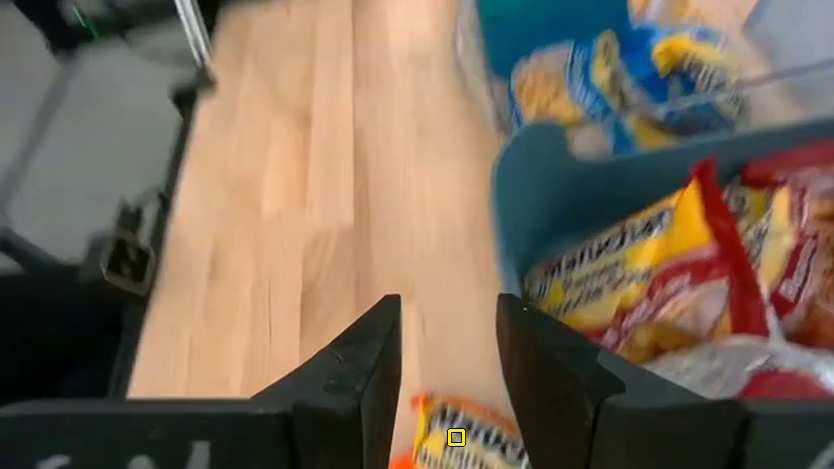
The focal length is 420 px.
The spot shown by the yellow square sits 16cm from the gripper's fingertips.
